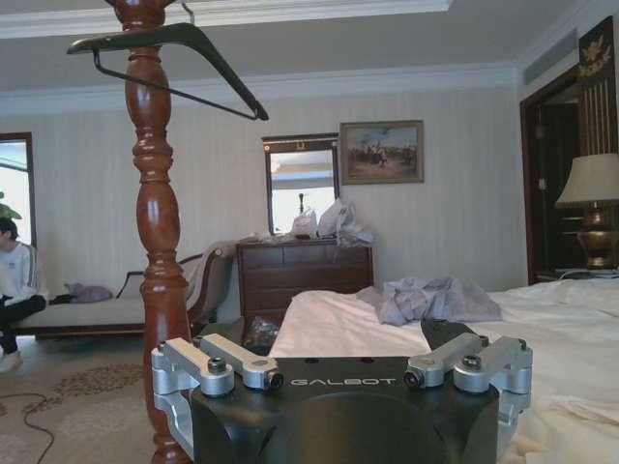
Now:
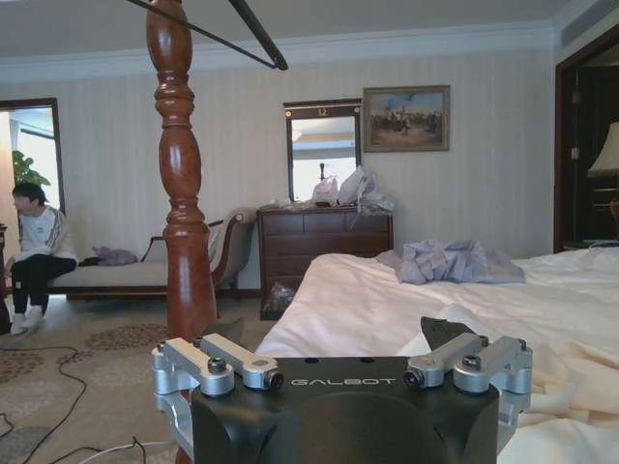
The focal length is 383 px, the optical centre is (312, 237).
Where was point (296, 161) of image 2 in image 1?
[275, 192]
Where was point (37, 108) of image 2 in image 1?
[11, 142]
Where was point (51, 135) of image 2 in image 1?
[24, 168]
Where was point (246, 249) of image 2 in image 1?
[225, 283]
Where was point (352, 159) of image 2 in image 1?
[331, 189]
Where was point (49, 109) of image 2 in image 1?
[23, 143]
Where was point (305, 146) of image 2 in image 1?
[284, 176]
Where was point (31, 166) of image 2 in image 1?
[2, 200]
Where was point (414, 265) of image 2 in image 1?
[394, 305]
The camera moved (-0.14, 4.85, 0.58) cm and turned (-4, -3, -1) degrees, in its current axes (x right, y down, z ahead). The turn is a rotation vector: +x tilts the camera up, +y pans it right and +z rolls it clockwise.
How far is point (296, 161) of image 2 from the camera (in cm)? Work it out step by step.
Match in image 1: (275, 192)
Lens distortion: small
Corrected for the turn = (275, 192) rotated by (4, 3, 1) degrees = (296, 164)
Shift in y = 164 - 161 = 3 px, too small to triangulate
Estimated depth: about 371.2 cm
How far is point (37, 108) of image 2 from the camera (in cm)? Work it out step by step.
Match in image 1: (11, 142)
Lens distortion: small
Corrected for the turn = (11, 142) rotated by (4, 3, 1) degrees = (39, 112)
Shift in y = 112 - 108 = 4 px, too small to triangulate
Estimated depth: about 395.0 cm
